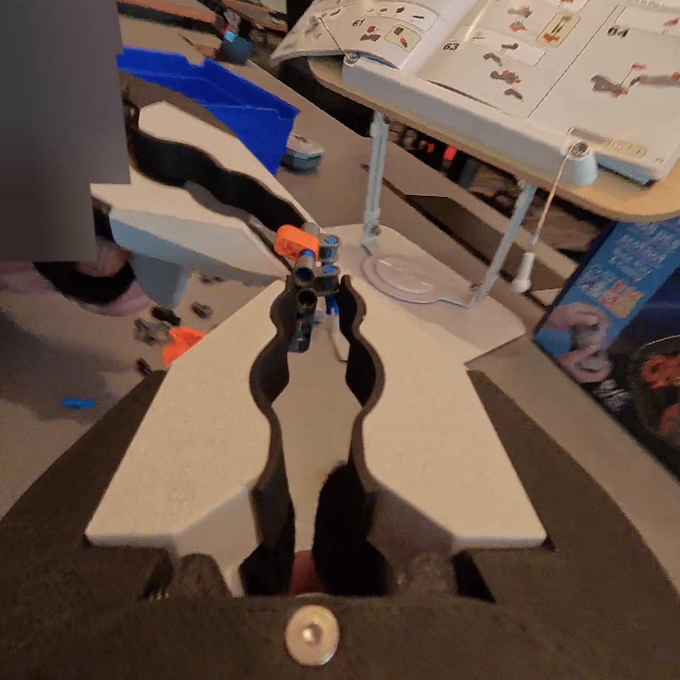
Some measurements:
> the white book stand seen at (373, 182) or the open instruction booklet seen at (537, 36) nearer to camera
the open instruction booklet
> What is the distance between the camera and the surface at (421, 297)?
44.0 cm
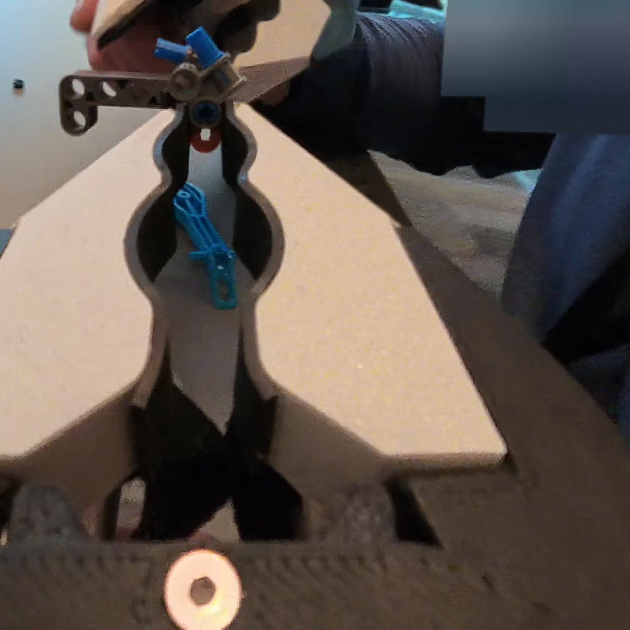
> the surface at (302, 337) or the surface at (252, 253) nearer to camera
the surface at (302, 337)
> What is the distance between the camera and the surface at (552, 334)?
31.9 cm
